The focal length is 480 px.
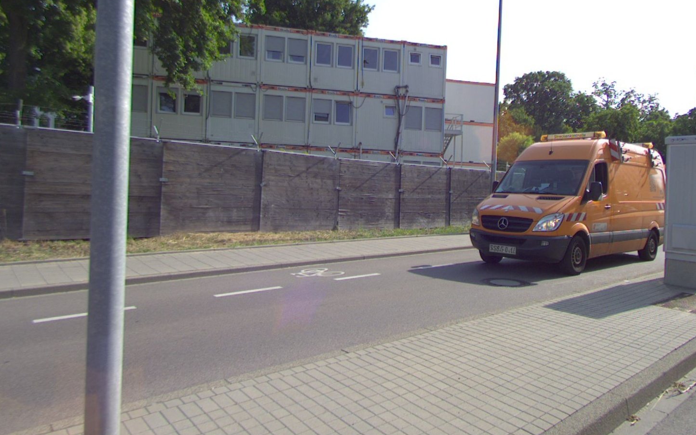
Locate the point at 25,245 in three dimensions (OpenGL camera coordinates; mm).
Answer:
(-5925, -476, -9066)

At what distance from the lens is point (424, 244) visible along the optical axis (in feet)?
39.3

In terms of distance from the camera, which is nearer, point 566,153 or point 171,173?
point 566,153

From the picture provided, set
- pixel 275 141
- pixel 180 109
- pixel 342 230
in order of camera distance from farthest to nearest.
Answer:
pixel 180 109 → pixel 275 141 → pixel 342 230

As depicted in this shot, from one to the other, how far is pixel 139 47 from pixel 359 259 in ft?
25.8

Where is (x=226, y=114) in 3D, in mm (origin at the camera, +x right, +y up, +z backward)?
(-5834, 4780, -23025)

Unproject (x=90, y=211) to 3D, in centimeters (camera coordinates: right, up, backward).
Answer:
(-516, 12, -981)

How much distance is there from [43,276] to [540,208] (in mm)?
7880

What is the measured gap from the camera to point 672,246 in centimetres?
707

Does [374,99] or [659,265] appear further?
[374,99]

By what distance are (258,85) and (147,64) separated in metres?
21.8

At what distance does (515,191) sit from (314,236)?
4.98 meters

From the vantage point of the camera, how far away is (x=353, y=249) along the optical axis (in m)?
10.7

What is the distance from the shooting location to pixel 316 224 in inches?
525

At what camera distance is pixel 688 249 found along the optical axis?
271 inches

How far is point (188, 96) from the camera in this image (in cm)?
2274

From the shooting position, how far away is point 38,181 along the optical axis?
9.23m

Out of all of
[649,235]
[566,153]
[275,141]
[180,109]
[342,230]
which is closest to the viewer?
[566,153]

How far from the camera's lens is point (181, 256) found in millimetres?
8980

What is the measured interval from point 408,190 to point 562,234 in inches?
302

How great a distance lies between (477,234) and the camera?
370 inches

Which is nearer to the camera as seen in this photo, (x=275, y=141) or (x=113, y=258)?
(x=113, y=258)

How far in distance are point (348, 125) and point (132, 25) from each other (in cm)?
2226
